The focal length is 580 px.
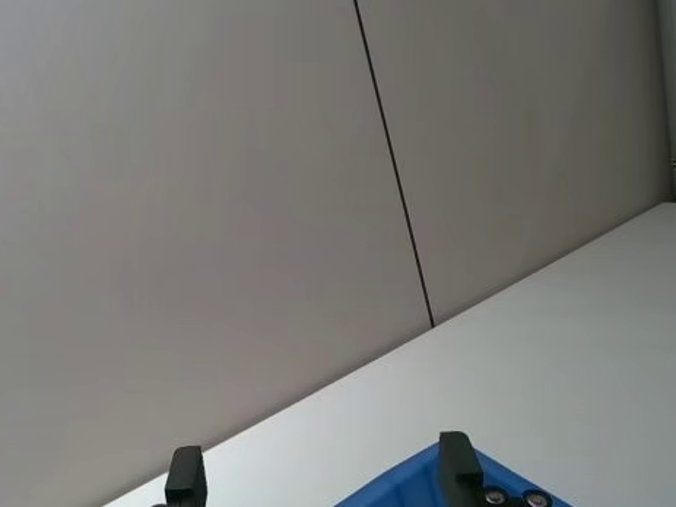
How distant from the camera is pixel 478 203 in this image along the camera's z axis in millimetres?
683

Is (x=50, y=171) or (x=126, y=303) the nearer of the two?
(x=50, y=171)

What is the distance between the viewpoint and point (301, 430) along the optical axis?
0.53 meters

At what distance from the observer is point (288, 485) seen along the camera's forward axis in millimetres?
461

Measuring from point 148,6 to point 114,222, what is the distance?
0.597 ft

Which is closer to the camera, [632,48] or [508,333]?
[508,333]

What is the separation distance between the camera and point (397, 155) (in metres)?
0.62

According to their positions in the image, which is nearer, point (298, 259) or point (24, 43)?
point (24, 43)

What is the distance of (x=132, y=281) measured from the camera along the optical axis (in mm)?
483

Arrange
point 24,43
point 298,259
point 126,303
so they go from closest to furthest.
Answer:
point 24,43 < point 126,303 < point 298,259

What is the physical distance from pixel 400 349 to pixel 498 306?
133 mm

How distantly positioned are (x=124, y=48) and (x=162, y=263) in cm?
18.2

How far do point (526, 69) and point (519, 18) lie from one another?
5.7 cm

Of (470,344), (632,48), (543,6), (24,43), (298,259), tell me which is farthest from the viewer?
(632,48)

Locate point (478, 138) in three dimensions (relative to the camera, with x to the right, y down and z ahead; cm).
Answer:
(15.7, -13.0, 66.7)

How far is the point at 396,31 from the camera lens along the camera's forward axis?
0.59 metres

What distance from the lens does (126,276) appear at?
480 millimetres

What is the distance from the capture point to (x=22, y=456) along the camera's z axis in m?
0.45

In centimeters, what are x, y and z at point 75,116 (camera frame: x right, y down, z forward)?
(-21.1, -11.1, 44.7)

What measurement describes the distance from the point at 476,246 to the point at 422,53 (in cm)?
22.8

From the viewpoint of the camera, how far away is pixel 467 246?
2.247 ft

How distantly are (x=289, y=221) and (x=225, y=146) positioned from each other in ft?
0.31

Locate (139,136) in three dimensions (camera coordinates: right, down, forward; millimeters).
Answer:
(-168, -99, 475)
